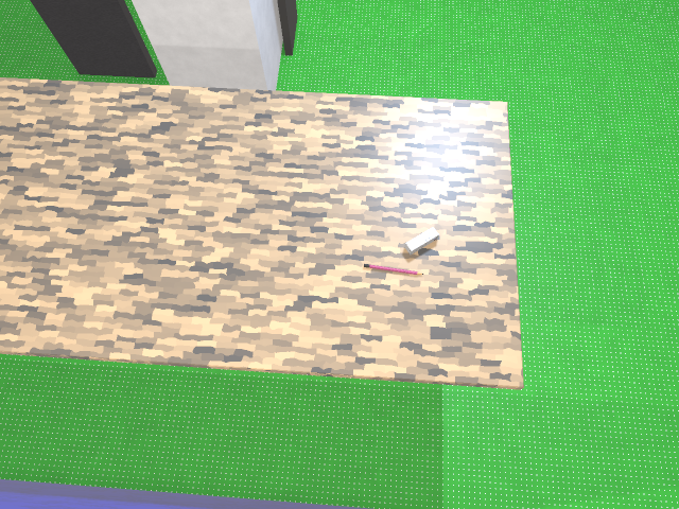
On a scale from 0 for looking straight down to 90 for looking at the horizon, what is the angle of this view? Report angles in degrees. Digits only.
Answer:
22
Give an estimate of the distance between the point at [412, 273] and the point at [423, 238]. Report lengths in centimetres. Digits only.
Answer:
8
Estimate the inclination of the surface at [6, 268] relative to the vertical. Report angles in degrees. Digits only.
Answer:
90
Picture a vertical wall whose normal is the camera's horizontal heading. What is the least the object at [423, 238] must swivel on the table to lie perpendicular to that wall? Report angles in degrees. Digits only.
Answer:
60
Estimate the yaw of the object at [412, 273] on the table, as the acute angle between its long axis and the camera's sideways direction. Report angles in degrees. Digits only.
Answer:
9
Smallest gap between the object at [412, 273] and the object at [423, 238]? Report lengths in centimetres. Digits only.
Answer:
4
